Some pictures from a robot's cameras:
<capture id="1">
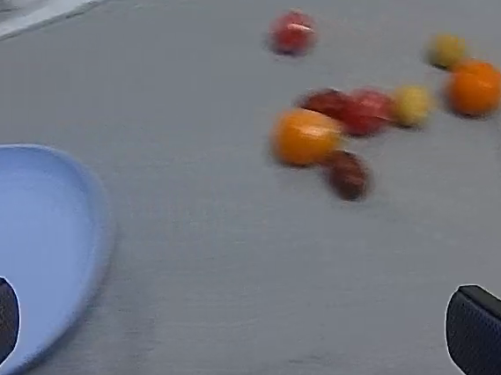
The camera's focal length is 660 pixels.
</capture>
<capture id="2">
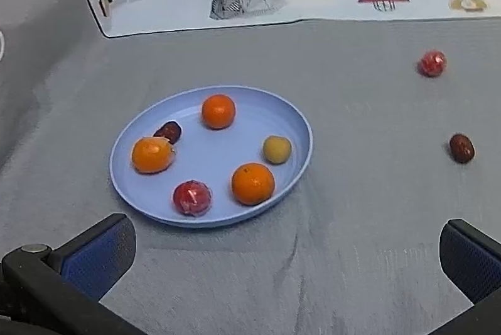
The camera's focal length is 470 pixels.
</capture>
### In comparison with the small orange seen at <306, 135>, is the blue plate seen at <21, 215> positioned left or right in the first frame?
left

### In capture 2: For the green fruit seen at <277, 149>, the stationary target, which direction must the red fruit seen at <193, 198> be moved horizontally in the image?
right

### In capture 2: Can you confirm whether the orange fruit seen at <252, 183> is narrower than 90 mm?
yes

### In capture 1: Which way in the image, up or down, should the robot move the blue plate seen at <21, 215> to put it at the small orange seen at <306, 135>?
up

